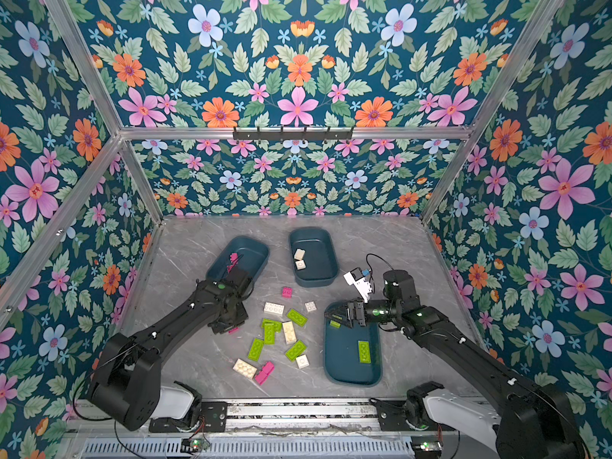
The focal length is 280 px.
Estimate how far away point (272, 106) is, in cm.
88.9
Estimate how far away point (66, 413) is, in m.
0.74
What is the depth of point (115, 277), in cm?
96.5
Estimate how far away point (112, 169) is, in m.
0.95
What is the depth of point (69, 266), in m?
0.76
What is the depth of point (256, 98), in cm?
86.6
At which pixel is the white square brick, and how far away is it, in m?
(299, 253), 1.080 m
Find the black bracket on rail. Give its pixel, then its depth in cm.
(257, 135), 93.4 cm
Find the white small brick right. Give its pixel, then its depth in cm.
(310, 306), 94.8 cm
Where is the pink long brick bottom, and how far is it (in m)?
(261, 376), 0.797 m
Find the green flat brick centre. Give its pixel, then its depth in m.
(278, 326), 0.912 m
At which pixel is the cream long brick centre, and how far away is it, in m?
(289, 331), 0.897 m
